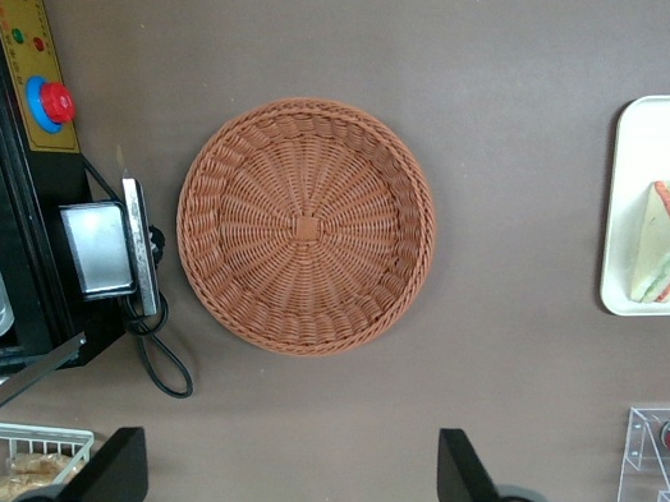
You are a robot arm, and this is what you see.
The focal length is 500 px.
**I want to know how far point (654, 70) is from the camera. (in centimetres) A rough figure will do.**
The camera is 58 centimeters from point (654, 70).

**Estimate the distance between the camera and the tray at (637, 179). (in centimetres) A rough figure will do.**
60 centimeters.

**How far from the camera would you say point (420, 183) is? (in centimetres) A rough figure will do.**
Approximately 55 centimeters.

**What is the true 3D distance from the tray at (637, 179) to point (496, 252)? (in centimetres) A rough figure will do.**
About 19 centimeters.

